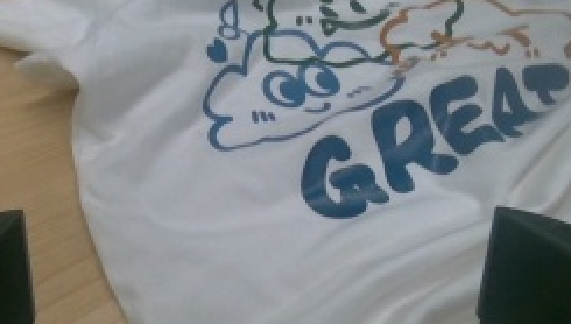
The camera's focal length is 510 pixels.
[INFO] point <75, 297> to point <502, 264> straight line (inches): 5.8
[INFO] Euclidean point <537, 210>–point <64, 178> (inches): 7.9
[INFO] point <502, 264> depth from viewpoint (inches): 3.6
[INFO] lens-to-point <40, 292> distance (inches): 7.0
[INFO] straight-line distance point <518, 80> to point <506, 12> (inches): 2.7
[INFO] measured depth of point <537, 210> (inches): 8.9
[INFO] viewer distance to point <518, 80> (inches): 10.8
